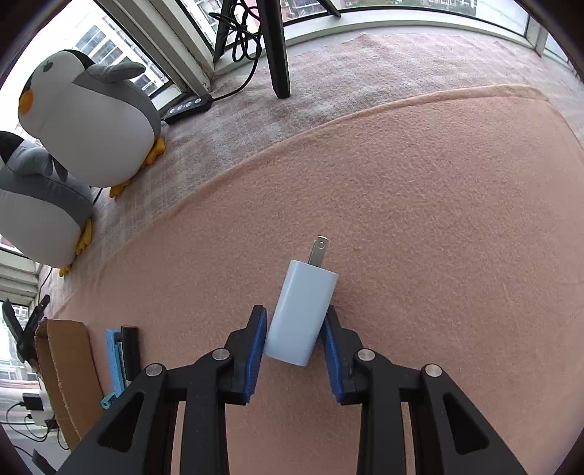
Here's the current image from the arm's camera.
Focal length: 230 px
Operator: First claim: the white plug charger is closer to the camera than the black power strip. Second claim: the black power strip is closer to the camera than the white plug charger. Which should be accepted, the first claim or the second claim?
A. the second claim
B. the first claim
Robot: B
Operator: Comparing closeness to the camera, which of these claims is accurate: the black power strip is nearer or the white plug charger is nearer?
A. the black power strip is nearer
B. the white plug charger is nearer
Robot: B
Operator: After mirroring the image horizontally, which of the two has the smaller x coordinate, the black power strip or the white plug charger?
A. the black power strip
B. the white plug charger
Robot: B
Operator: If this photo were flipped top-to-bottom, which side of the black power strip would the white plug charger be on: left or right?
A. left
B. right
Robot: B
